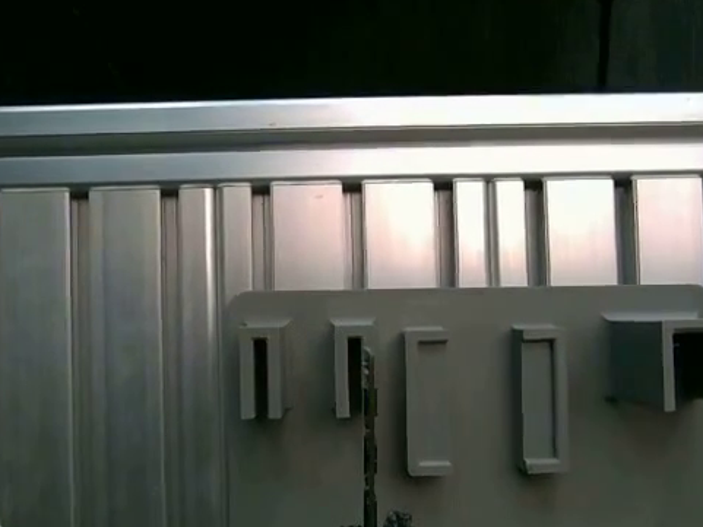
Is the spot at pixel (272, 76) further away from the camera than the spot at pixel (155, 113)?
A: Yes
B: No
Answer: A
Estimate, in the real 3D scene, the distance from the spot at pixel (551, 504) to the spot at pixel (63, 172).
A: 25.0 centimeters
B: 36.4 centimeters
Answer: A
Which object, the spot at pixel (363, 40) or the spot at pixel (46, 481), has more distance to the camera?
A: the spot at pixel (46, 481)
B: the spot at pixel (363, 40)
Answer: B
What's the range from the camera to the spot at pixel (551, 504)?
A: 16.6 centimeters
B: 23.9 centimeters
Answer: B
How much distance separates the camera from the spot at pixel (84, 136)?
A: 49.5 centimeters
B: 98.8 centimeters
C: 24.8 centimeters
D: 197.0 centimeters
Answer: C
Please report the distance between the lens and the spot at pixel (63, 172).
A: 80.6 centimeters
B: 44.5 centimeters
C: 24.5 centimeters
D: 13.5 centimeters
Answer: C
